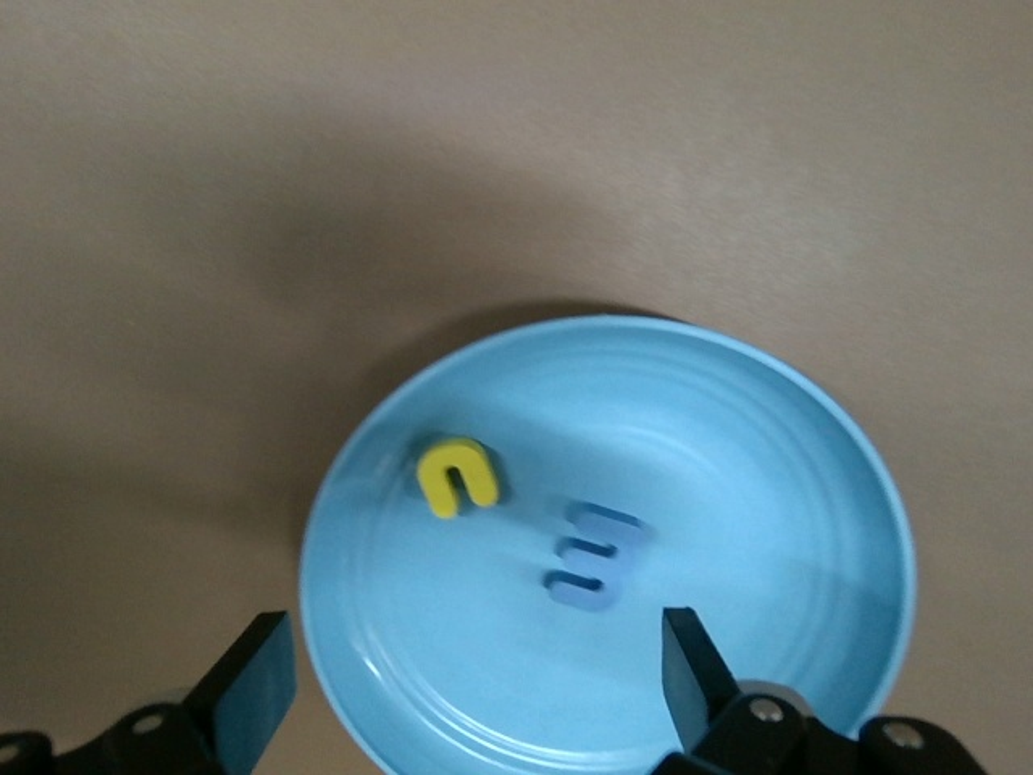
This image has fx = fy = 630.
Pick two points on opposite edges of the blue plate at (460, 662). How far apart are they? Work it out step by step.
True size ≈ 18.7 cm
Edge pixels: (304, 545), (911, 545)
Size in pixels = 911 − 304 = 607 px
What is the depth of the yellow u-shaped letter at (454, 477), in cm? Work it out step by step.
True size ≈ 2.4 cm
Edge pixels: (422, 488), (491, 465)
Size in pixels = √((491 − 422)² + (488 − 465)²) = 73 px
Depth = focal length × true size ÷ size in pixels = 630 × 2.4 ÷ 73 = 20.7 cm
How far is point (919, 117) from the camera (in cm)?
18.1
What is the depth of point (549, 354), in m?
0.19
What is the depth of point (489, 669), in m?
0.23
